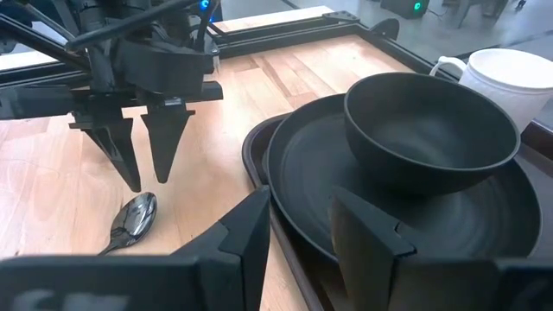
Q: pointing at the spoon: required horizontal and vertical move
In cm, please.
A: left: 14.5 centimeters / down: 9.3 centimeters
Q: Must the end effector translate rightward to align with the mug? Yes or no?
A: yes
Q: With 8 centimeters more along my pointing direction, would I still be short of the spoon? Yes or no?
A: yes
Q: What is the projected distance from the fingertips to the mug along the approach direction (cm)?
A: 20.7 centimeters
